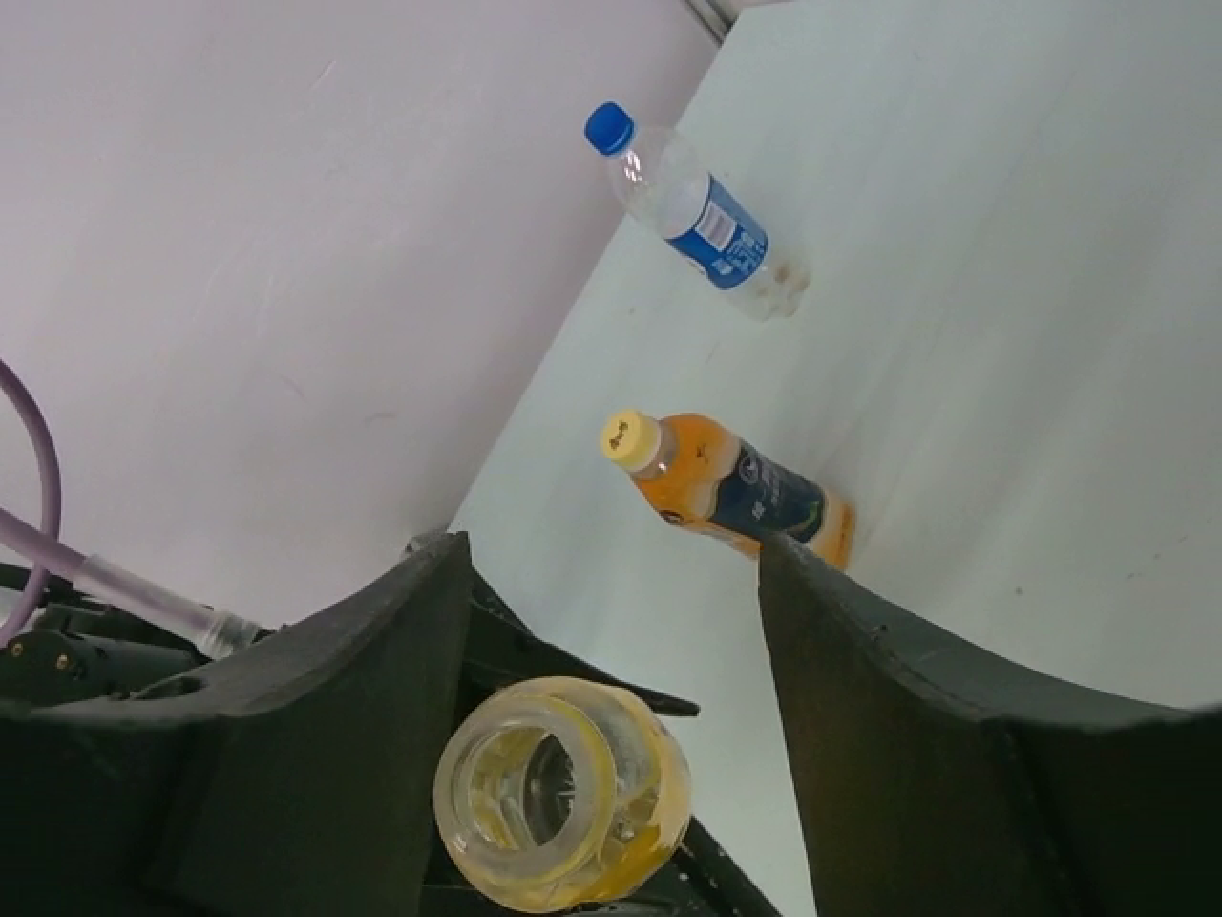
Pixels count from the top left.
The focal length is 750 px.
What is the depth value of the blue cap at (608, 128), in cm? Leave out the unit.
49.5
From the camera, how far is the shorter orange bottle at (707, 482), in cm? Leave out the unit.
41.3
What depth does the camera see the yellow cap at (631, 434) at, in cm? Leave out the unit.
38.9
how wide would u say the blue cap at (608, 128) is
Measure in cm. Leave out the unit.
3.2
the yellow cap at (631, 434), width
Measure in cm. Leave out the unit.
3.1
